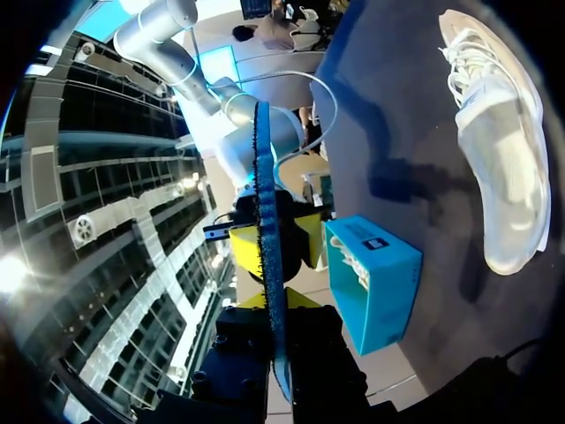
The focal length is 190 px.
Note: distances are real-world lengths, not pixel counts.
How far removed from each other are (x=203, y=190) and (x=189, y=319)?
184.45 inches

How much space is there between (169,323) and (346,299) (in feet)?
17.498

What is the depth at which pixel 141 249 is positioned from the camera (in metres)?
3.855

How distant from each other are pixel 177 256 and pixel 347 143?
5549 mm

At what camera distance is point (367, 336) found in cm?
34.9

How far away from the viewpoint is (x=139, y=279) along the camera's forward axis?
3487 millimetres

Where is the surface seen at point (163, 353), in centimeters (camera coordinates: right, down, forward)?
(-308.6, 362.4, 319.5)

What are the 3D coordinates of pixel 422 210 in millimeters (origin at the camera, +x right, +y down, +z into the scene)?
(285, -12, 296)

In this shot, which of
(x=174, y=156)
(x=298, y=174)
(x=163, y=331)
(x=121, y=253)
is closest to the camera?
(x=298, y=174)

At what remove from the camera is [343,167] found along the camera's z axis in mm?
706

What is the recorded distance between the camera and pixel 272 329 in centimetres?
7.0

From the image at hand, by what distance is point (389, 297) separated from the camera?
1.064 feet

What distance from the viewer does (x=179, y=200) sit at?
18.421ft

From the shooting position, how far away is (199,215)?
6494 millimetres

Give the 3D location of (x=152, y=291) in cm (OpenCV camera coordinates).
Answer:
(-314.6, 184.7, 352.5)

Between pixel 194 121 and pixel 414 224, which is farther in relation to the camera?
pixel 194 121

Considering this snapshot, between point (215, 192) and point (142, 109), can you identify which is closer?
point (215, 192)

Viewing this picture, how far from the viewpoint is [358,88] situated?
399 millimetres

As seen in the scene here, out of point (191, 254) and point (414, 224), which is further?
point (191, 254)

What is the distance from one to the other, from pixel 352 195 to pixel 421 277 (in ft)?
1.411

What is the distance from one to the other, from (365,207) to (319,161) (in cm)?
175.3

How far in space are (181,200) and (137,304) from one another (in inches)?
146.76

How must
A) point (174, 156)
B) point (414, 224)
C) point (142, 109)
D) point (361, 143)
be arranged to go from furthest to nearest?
point (174, 156) > point (142, 109) > point (361, 143) > point (414, 224)
